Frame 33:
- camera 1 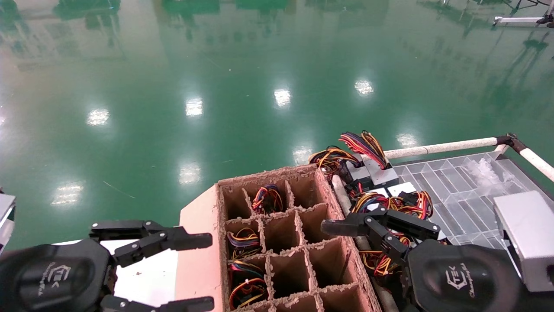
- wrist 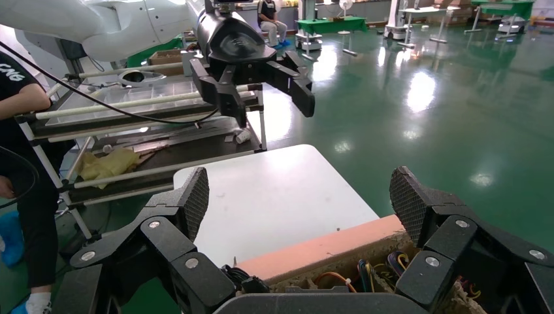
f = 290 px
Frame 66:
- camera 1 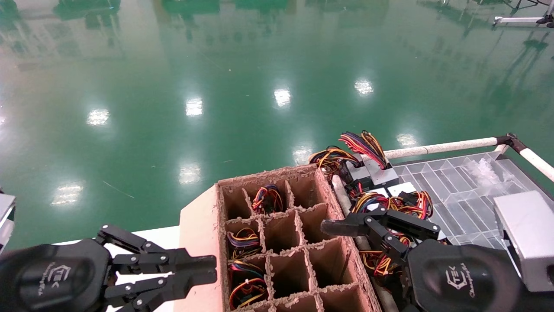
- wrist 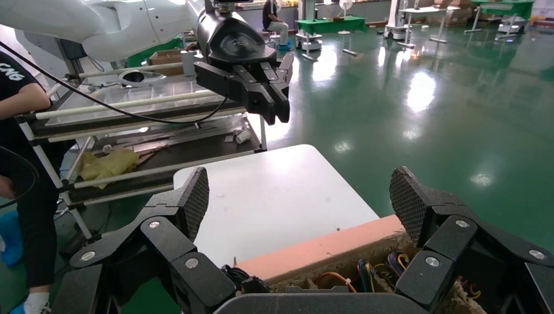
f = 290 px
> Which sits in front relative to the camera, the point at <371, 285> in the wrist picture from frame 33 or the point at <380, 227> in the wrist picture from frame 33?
The point at <371, 285> in the wrist picture from frame 33.
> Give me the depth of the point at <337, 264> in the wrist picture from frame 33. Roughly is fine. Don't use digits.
Forty-two centimetres.
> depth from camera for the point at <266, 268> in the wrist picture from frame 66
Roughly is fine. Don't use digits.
Forty-two centimetres.
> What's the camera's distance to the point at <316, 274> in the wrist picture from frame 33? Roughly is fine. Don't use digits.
Forty-one centimetres.
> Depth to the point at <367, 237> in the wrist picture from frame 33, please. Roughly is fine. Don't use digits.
Forty-five centimetres.
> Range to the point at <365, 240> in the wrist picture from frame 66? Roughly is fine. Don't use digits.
Forty-four centimetres.
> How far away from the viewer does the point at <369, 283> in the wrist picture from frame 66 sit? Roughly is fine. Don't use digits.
Forty centimetres.
